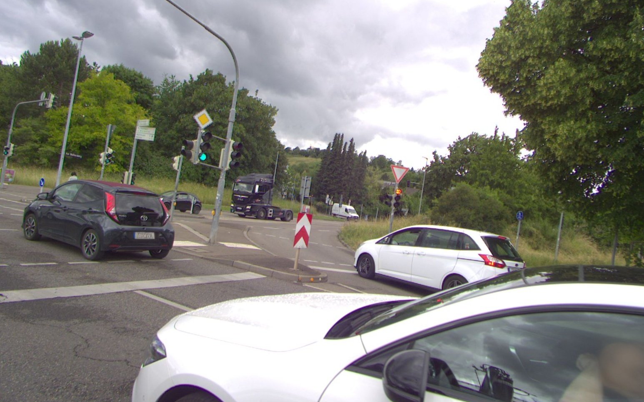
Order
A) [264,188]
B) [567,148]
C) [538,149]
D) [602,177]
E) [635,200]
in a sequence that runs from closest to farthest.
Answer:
[567,148] → [635,200] → [602,177] → [538,149] → [264,188]

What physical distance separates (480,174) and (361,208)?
152 feet

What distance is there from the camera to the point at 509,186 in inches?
1306

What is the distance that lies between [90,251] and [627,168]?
463 inches

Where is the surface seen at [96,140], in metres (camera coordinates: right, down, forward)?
(-26.67, -6.93, 49.37)

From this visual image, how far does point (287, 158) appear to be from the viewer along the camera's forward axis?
2873 inches

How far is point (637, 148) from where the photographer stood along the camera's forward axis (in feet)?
31.3

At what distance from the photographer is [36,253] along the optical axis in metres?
7.69

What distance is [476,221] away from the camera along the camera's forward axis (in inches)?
1008

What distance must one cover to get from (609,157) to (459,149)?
3657 centimetres

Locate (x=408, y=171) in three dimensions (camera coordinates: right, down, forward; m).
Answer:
(3.77, -1.23, 17.89)

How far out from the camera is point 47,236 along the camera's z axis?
855 cm

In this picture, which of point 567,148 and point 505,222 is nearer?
point 567,148

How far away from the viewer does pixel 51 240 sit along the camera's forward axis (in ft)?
30.2

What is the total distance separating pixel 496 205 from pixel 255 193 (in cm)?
1834

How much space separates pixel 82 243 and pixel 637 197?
1287 centimetres

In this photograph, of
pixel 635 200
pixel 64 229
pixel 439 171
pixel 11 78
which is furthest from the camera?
pixel 11 78

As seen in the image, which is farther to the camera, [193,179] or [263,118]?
[263,118]

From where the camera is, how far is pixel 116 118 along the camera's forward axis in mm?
47562

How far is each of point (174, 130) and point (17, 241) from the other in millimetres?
50792

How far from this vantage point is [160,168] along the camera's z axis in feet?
173

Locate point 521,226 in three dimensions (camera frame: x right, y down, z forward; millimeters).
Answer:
(14004, 1729, 28575)

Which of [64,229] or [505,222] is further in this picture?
[505,222]
